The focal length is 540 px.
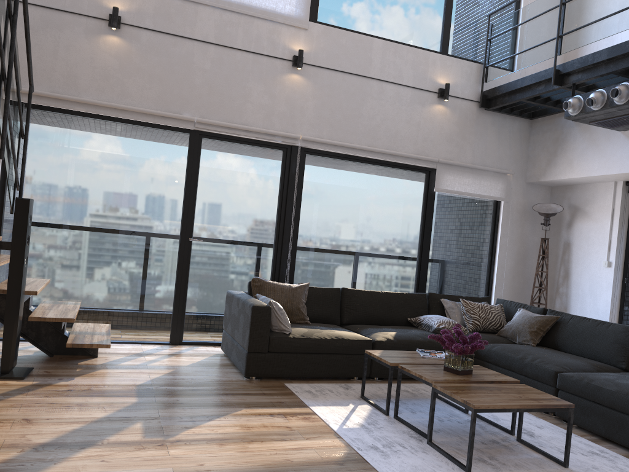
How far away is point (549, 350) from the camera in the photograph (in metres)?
4.64

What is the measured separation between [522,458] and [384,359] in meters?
1.03

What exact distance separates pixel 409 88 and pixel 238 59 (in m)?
1.88

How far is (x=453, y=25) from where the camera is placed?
6135mm

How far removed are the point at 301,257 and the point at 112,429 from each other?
3007mm

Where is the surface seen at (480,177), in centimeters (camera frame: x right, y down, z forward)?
(190, -76, 625)

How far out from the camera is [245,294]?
15.6ft

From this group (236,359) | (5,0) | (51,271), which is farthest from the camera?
(51,271)

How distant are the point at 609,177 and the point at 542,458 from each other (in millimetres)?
3562

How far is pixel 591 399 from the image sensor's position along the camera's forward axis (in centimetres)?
362

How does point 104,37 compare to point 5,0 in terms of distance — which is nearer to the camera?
point 5,0

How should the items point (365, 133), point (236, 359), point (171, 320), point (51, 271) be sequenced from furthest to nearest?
point (365, 133) → point (171, 320) → point (51, 271) → point (236, 359)

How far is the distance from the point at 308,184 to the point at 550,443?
3291mm

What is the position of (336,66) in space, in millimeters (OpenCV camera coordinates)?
(224, -1823, 5589)

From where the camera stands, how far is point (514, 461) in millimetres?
2997

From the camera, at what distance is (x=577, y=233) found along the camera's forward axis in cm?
620

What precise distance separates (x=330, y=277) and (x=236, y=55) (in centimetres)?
241

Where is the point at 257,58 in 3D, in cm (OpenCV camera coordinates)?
(-55, -181, 530)

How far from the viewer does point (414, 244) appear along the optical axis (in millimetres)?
6087

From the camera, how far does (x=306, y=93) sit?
18.0ft

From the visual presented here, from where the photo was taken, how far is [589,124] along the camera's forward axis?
517 centimetres

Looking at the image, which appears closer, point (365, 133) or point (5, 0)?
point (5, 0)

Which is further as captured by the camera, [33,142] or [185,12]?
[185,12]
